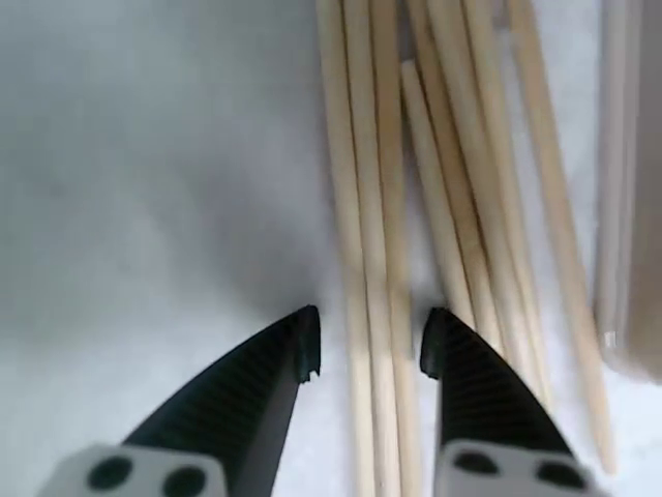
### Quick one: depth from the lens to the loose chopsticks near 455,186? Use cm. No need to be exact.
13 cm

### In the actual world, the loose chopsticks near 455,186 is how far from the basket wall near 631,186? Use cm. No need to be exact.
5 cm

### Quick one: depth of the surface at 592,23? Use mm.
123 mm

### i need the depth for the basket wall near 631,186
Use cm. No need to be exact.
13 cm

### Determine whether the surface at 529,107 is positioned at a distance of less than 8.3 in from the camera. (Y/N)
Y

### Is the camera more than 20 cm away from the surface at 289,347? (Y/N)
N

